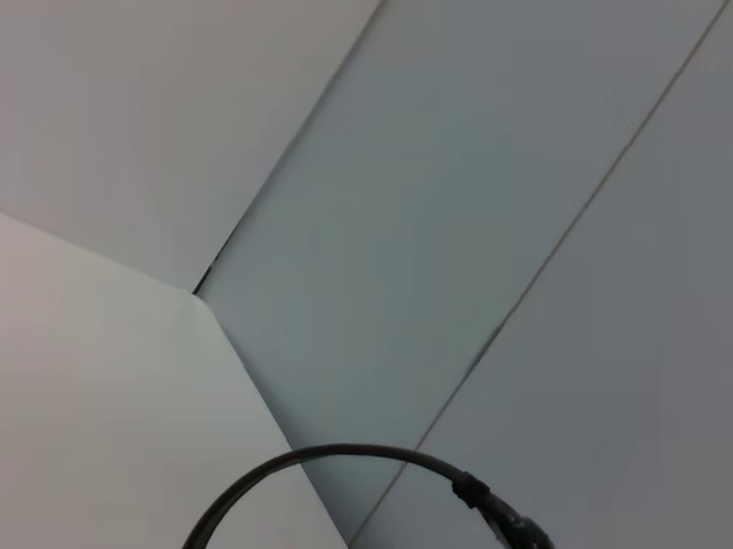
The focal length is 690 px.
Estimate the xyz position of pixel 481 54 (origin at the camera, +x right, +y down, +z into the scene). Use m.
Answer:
(0.096, -0.198, 0.622)

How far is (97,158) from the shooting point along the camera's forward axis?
710 mm

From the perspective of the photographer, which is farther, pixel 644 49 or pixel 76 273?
pixel 76 273

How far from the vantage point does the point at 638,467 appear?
399 millimetres

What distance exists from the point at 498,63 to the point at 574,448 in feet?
1.106

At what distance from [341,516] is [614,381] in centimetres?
25.1

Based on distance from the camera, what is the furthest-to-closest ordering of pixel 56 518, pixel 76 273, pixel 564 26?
pixel 76 273 → pixel 564 26 → pixel 56 518

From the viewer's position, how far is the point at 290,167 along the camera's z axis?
78.9cm

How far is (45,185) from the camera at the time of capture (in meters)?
0.701

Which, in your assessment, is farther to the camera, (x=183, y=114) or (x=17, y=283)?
(x=183, y=114)

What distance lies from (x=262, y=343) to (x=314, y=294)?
0.083 m

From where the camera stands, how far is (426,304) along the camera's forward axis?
0.572 m

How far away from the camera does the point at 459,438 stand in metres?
0.502

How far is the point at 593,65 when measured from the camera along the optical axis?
0.528 m

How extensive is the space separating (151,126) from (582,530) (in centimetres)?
55.7

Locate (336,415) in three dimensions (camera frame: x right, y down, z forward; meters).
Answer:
(-0.033, 0.122, 0.603)

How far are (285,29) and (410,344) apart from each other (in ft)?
1.231

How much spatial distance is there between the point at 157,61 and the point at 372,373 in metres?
0.379

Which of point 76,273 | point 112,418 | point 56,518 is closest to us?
point 56,518

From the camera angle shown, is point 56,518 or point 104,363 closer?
point 56,518

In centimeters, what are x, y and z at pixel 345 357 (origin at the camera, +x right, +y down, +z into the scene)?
(-2.6, 7.3, 61.9)

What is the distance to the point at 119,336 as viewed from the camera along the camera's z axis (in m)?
0.609

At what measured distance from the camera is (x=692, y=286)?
41.5 centimetres
